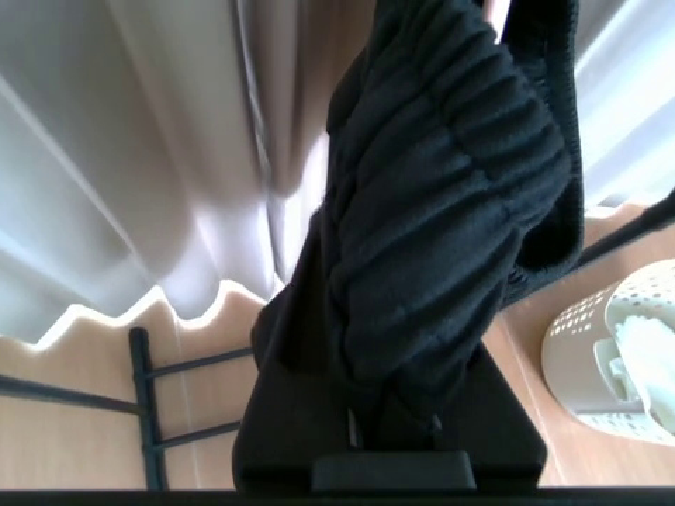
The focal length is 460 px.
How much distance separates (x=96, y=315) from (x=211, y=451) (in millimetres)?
460

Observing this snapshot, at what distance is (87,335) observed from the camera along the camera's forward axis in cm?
117.4

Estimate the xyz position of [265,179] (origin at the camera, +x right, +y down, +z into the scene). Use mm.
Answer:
(-116, -118, 734)

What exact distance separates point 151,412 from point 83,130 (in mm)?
787

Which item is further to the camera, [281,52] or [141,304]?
[141,304]

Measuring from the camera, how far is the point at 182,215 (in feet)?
2.691

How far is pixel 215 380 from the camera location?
1162mm

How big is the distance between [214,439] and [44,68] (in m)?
0.918

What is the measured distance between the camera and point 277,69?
1.767 feet

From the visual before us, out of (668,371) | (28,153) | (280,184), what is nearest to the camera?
(28,153)

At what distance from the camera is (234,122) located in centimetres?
61.0

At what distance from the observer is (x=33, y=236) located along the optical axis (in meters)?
0.732

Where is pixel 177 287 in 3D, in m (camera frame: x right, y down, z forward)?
(-0.353, 0.076, 1.007)

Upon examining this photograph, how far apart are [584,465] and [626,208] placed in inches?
29.86

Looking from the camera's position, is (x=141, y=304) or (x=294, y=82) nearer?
(x=294, y=82)

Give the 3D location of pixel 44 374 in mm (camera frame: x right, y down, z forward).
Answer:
(-738, 306, 1134)

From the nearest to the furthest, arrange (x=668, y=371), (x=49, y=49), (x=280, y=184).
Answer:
(x=49, y=49) → (x=280, y=184) → (x=668, y=371)

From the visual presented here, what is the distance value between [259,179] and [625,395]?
797mm

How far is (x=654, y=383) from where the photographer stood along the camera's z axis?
1042 mm

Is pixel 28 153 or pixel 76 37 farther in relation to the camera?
pixel 28 153

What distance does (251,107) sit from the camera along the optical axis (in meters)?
0.592

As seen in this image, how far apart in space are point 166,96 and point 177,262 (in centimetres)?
44.4

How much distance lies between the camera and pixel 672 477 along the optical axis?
116.8 centimetres
